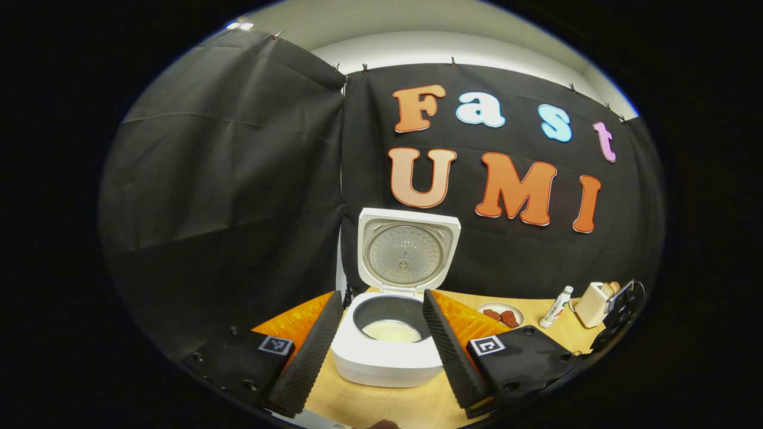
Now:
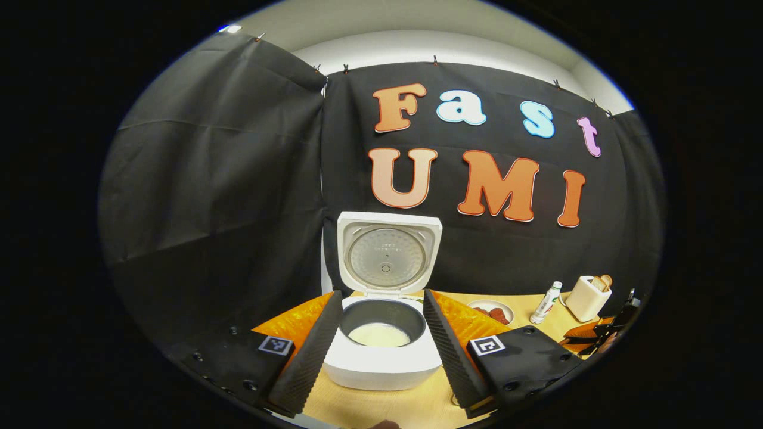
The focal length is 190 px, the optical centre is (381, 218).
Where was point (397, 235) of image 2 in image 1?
[417, 233]
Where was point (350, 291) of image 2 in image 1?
[366, 286]
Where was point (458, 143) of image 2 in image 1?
[477, 145]
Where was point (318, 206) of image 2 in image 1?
[337, 203]
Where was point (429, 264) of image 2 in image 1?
[446, 263]
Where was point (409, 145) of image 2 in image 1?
[428, 146]
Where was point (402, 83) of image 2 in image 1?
[421, 83]
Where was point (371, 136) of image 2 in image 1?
[391, 135]
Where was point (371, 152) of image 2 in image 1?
[390, 152]
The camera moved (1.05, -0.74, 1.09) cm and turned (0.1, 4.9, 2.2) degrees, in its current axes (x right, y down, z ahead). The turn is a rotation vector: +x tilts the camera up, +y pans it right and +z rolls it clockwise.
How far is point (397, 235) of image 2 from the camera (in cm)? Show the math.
In image 1: (417, 233)
Lens distortion: small
Without the rotation = (417, 233) rotated by (-0.1, -4.9, -2.2) degrees = (401, 232)
Parallax in x = 401 - 397 = 4 px, too small to triangulate
Depth ≈ 42.8 cm
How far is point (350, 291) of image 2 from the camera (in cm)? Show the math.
In image 1: (366, 286)
Lens distortion: too large to triangulate
Depth ≈ 112.6 cm
